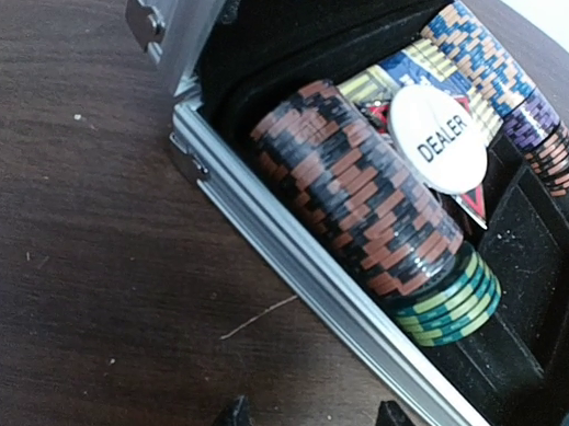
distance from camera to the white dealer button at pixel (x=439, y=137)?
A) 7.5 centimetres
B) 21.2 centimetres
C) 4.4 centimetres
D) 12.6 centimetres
D) 12.6 centimetres
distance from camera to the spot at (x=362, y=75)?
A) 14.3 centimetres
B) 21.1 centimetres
A) 14.3 centimetres
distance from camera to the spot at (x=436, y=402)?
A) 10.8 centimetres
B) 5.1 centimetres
A) 10.8 centimetres
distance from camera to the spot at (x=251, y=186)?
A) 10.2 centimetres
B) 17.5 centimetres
A) 10.2 centimetres
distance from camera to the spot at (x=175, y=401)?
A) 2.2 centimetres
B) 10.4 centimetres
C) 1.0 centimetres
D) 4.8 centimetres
B) 10.4 centimetres
